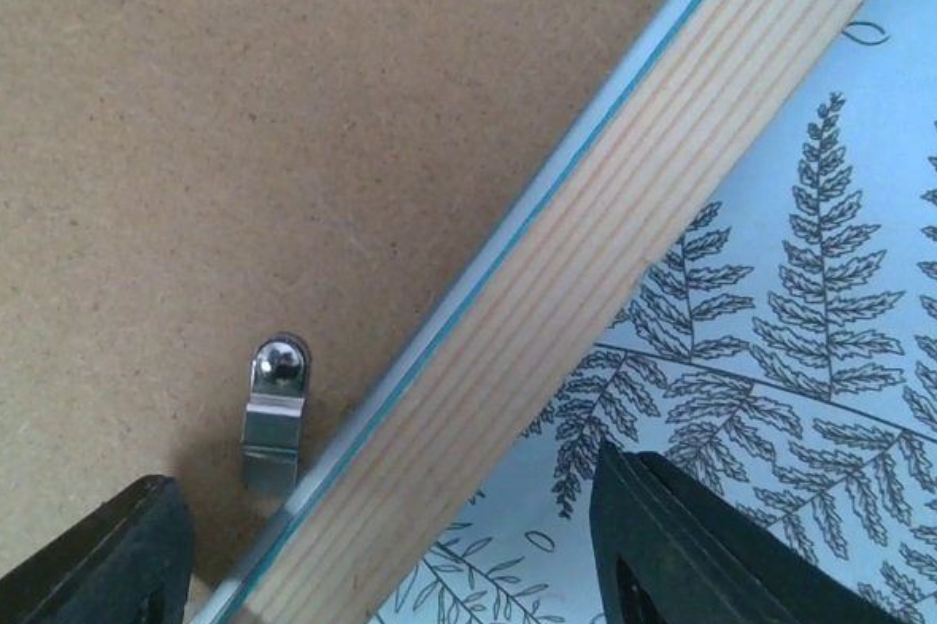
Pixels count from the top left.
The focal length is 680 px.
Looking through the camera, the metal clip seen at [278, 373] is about 0.100 m away.
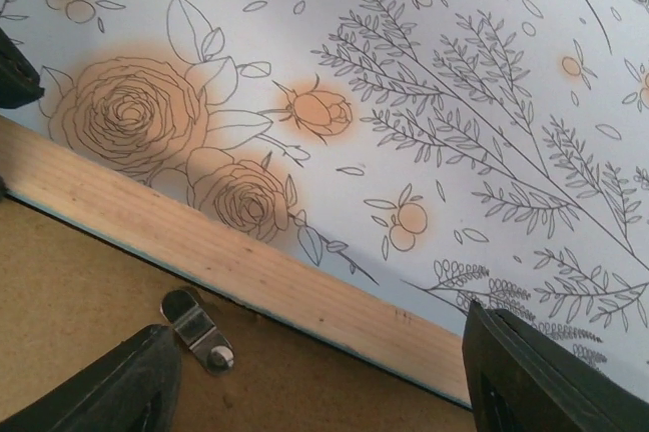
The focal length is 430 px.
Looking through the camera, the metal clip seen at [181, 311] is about 0.100 m away.
